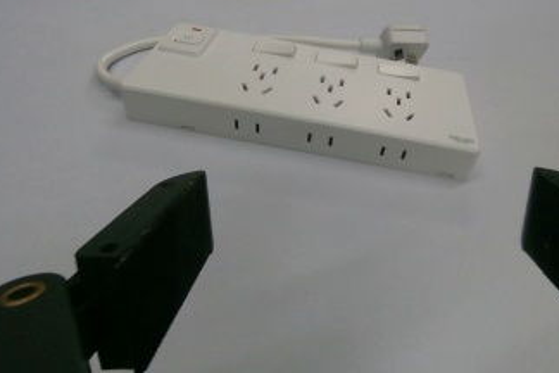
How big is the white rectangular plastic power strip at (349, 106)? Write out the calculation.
Real size ≈ 21.2 cm
Edges: (134, 67), (476, 129)
Size in pixels = √((476 - 134)² + (129 - 67)²) = 348 px
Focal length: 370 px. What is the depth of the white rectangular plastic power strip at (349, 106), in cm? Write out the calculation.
Distance from the camera = focal length × real size / size in pixels = 370 × 21.2 / 348 = 22.5 cm
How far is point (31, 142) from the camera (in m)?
0.205
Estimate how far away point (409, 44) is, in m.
0.288
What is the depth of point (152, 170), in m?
0.203
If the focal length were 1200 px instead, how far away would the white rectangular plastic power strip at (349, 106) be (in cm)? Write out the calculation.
Distance from the camera = focal length × real size / size in pixels = 1200 × 21.2 / 348 = 73.1 cm
